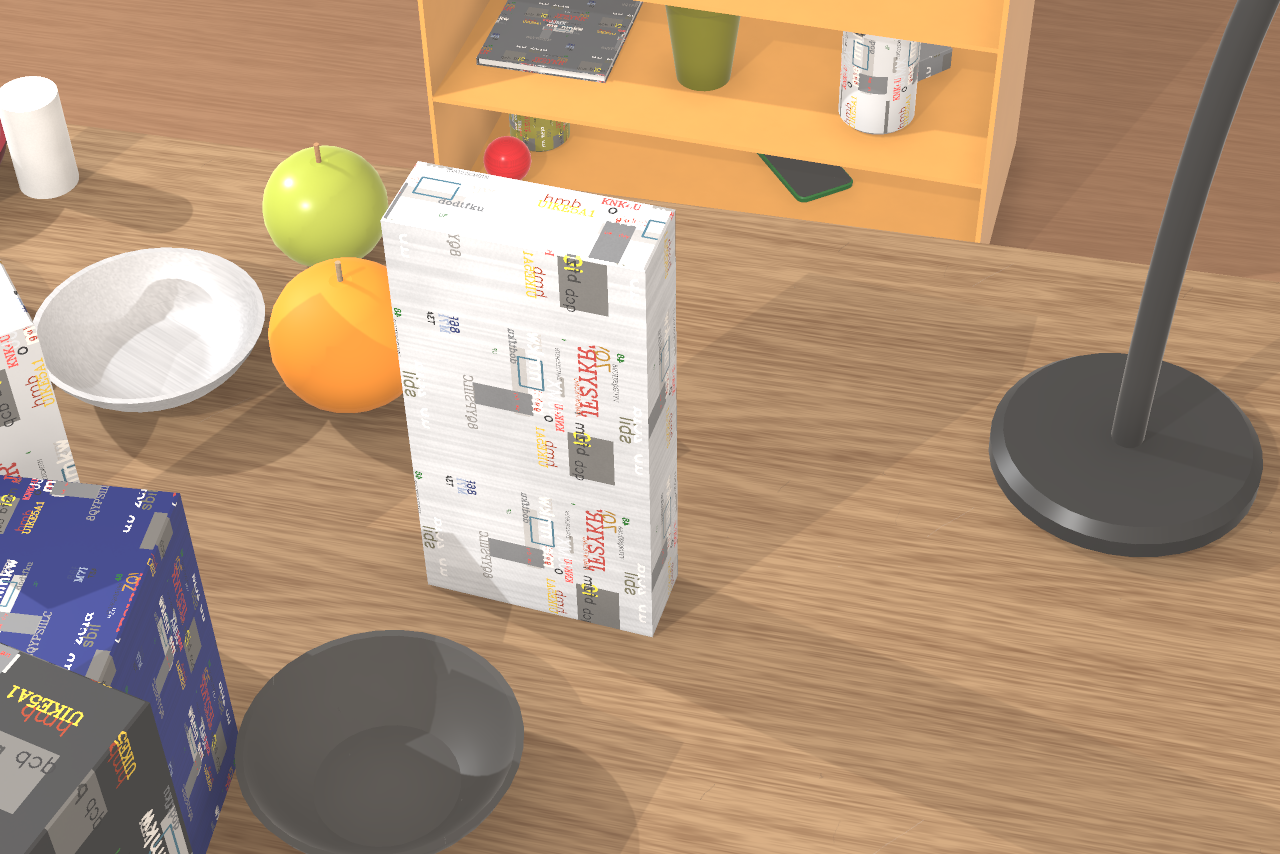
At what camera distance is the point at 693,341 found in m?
1.00

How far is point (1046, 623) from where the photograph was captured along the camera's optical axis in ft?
2.87

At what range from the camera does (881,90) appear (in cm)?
222.4

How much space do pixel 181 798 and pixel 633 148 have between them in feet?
6.02

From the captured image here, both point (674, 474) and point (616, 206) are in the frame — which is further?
point (674, 474)

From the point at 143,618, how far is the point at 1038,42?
2.15 m

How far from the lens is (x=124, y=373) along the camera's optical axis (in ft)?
3.23

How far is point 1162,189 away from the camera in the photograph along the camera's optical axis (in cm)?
247.2

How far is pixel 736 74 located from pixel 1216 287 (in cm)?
138.1

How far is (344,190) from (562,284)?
0.927 feet

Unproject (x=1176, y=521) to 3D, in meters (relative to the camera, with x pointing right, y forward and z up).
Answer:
(0.222, 0.889, -0.039)

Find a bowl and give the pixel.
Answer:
(149, 328)

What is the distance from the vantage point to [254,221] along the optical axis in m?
1.07

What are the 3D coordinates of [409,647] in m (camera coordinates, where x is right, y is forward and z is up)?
(-0.090, 0.836, -0.086)

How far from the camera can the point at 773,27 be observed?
2.42 meters

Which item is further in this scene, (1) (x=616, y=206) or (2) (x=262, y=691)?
(2) (x=262, y=691)

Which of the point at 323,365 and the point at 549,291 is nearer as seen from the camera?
the point at 549,291

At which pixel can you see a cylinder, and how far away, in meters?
(38, 137), 1.056 meters

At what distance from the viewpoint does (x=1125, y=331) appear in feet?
3.28
